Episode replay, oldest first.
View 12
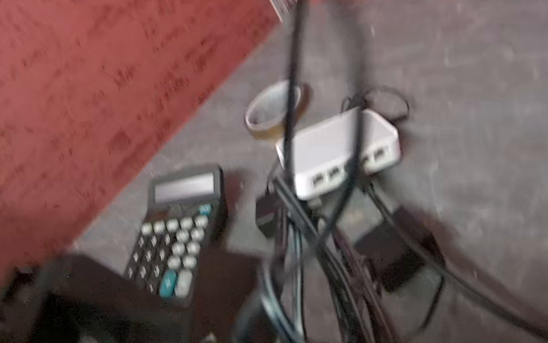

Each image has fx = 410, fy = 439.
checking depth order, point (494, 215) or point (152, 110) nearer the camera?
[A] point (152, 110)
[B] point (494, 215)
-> [B]
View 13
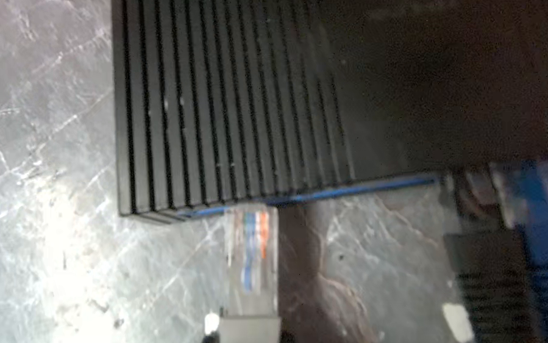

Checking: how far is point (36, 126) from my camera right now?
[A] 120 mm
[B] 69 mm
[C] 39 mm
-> [A]
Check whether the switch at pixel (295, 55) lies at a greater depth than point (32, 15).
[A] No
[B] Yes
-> [A]
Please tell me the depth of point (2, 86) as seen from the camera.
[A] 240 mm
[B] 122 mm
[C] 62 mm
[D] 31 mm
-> [B]
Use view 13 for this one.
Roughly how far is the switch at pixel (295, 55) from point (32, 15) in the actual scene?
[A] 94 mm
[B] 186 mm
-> [A]
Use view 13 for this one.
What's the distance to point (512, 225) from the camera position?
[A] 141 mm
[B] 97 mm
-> [B]
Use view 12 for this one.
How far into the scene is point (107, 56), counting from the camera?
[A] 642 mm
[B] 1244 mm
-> [A]
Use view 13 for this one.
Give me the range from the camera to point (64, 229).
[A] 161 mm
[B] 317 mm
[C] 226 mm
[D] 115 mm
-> [D]
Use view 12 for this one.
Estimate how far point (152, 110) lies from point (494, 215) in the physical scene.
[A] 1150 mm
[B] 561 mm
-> [B]
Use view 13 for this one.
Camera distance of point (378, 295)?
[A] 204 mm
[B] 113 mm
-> [B]
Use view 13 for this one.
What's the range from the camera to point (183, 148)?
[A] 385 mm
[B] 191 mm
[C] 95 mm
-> [C]
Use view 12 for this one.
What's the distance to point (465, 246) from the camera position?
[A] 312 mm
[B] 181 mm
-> [A]
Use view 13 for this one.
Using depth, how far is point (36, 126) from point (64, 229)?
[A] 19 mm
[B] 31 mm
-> [B]
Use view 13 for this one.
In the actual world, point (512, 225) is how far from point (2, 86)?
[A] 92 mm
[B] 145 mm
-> [B]
